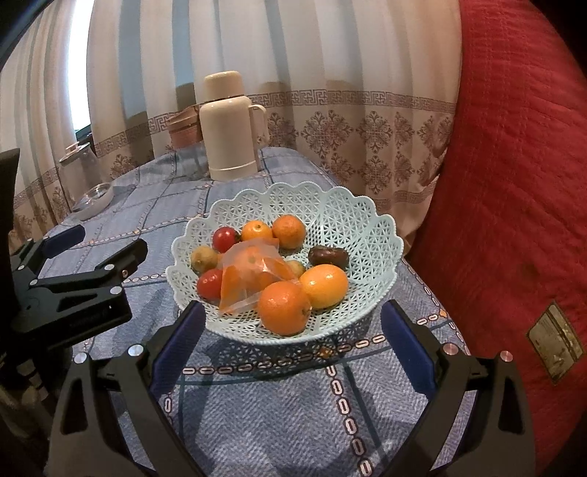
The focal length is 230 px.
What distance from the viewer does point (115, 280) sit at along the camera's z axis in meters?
0.104

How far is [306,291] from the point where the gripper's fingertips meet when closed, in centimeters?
5.0

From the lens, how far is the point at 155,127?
50.4cm

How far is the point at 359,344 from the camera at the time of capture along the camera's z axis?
0.538ft

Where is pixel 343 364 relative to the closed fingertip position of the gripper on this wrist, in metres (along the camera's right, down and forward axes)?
(0.038, 0.057, 0.019)

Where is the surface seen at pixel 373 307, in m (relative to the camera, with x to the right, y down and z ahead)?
(0.052, 0.043, 0.132)

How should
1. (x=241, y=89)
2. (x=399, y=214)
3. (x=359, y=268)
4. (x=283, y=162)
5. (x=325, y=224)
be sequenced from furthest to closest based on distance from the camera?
(x=399, y=214)
(x=283, y=162)
(x=241, y=89)
(x=325, y=224)
(x=359, y=268)

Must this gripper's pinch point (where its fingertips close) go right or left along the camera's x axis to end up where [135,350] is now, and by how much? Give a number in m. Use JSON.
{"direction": "left", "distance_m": 0.059}

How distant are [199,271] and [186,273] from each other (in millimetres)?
13

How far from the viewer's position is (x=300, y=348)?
0.166m

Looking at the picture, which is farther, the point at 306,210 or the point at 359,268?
the point at 306,210

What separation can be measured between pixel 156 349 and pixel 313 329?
11.6cm

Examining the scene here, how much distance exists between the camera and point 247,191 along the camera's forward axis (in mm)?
281

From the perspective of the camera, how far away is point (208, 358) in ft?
0.525

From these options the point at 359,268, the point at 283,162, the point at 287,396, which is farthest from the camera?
the point at 283,162

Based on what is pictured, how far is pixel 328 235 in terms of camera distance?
10.51 inches

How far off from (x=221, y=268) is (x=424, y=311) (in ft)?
0.646

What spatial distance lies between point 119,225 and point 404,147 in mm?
937

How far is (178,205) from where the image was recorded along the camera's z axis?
387 mm

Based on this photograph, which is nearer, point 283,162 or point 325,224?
point 325,224

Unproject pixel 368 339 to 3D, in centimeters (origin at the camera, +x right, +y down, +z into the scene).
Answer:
(6.4, 8.2, 16.7)

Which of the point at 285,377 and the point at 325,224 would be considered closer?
the point at 285,377

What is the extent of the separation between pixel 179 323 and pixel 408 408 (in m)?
0.150

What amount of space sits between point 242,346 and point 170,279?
3.22 inches

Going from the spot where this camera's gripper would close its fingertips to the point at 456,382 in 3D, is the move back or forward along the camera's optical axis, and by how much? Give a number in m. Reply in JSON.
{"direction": "back", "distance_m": 0.082}

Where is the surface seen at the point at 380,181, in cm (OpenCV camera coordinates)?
(32.6, -21.6, 76.0)

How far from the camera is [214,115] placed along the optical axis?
0.396 m
